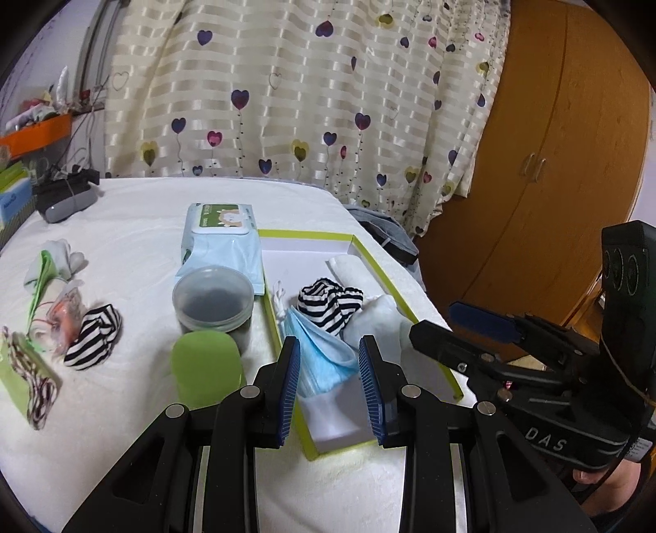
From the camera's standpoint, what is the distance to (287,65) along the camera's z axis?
517 mm

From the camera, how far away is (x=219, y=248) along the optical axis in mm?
235

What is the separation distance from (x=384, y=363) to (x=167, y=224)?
391 millimetres

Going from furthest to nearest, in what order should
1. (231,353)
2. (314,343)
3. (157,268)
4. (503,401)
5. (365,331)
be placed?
(157,268), (365,331), (314,343), (231,353), (503,401)

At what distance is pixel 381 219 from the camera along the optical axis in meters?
0.828

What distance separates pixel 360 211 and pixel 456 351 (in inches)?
29.18

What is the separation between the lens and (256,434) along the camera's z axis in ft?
0.212

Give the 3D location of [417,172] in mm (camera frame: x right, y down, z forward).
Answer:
(374, -438, 941)

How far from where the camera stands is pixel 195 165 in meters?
0.616

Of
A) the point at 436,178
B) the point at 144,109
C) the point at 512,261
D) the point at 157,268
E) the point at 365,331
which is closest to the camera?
the point at 365,331

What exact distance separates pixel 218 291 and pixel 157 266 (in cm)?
14.9

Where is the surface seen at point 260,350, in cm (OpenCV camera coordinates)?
(-6.3, 6.9, 22.8)

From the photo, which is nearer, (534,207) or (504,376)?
(504,376)

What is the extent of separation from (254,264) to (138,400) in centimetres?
17.5

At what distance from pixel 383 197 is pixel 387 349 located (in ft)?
2.799

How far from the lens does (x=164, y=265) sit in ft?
0.897

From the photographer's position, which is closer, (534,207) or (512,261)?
(534,207)

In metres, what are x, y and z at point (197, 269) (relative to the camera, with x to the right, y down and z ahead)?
(-0.115, -0.008, 0.203)

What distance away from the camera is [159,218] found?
13.65 inches

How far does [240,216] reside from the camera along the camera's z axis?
0.915 feet

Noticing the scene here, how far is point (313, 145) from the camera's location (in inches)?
28.91

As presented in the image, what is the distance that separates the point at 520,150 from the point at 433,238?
0.579 m
